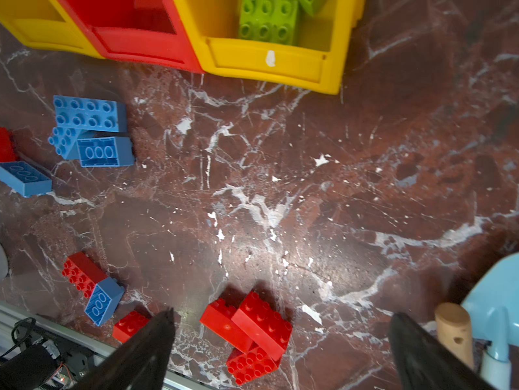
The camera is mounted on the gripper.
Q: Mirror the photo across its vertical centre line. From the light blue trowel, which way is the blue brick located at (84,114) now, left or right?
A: right
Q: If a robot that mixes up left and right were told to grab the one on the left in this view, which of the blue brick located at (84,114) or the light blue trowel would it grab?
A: the light blue trowel
